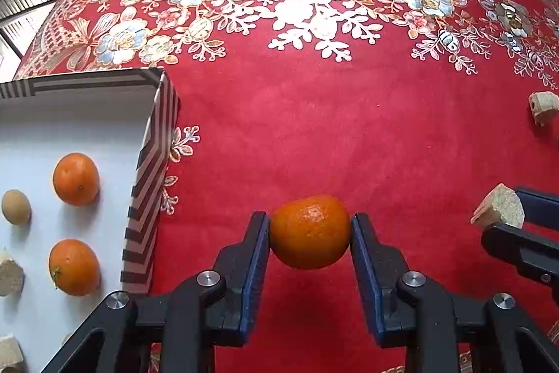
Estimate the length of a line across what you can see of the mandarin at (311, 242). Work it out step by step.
Real span ≈ 2.7 cm
Opposite edges: (306, 198), (314, 268)
Span in the image = √((314 − 306)² + (268 − 198)²) = 70 px
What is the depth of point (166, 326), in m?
0.06
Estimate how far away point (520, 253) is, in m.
0.10
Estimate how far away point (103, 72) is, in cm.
15.5
